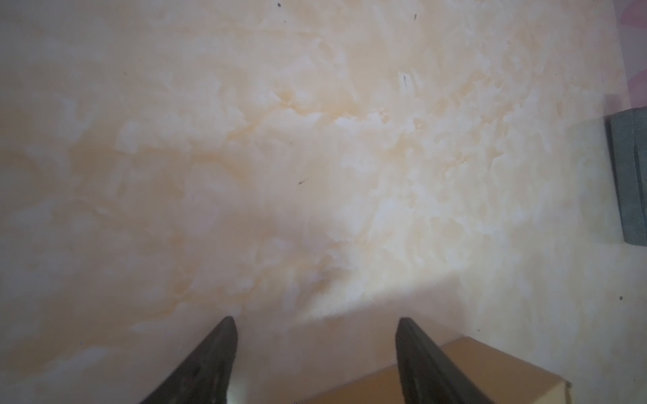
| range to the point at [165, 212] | 0.09 metres. |
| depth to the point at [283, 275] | 0.11 metres. |
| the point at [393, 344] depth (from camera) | 0.13 metres. |
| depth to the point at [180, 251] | 0.09 metres. |
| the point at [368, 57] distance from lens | 0.14 metres. |
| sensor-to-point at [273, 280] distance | 0.11 metres. |
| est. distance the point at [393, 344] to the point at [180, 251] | 0.13 metres. |
